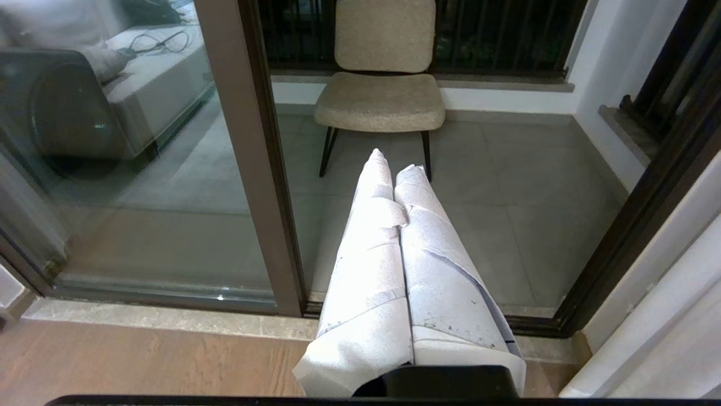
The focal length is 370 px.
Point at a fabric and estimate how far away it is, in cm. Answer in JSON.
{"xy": [366, 103], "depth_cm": 182.6}
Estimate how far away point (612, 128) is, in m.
1.84
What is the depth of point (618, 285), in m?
0.97
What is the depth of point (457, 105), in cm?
233.5
